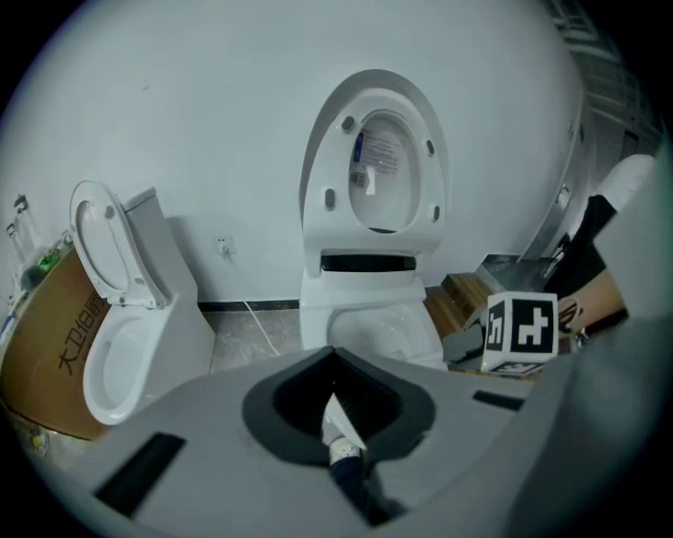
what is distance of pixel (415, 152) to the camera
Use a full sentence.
Pixel (415, 152) lies at roughly 13.4 inches from the camera.
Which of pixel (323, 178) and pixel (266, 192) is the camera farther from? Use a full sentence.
From the camera's viewpoint, the farther of pixel (323, 178) and pixel (266, 192) is pixel (266, 192).
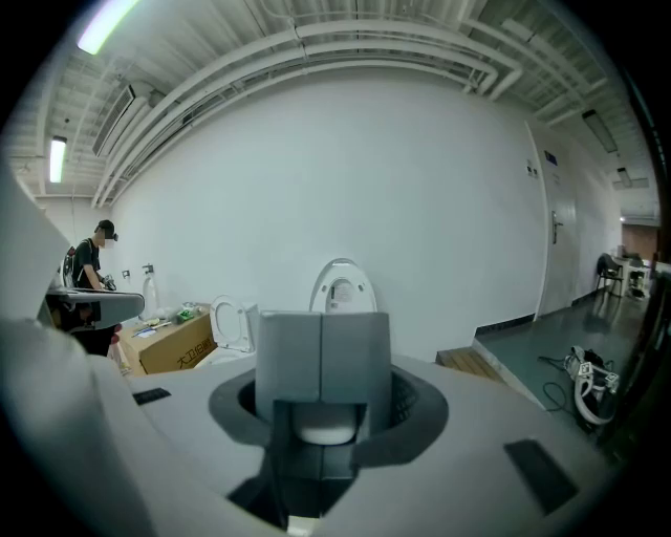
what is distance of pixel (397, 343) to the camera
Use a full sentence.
Pixel (397, 343) lies at roughly 44.8 inches from the camera.
